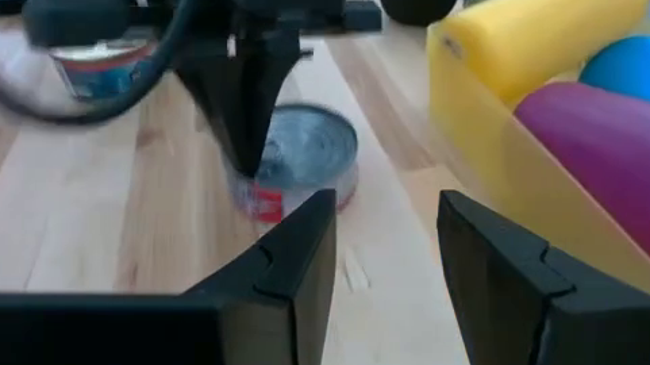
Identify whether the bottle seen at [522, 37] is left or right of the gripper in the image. Right
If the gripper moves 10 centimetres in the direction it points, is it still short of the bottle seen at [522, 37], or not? Yes
